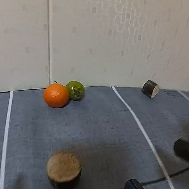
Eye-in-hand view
> Which has the larger distance to the camera, the green tomato located at 75,90 or the blue cloth located at 86,133?
green tomato
> Which has the larger distance to the camera, the spot at pixel 103,44 or the spot at pixel 97,118?
spot at pixel 103,44
> Which has the larger distance to the camera, the spot at pixel 79,78 or the spot at pixel 50,52?
spot at pixel 79,78
> Which has the larger distance to the camera, the spot at pixel 59,133 or the spot at pixel 70,100?
spot at pixel 70,100
> Judging from the image, how far is the green tomato located at 75,90 from the blue cloth located at 86,133? Measure in cm.
7.7
> I'd like to know the distance between the spot at pixel 70,100 and the spot at pixel 103,44. Measure in cm.
11.7
> Is the spot at pixel 10,51 out past 10 cm from the camera?
Yes.
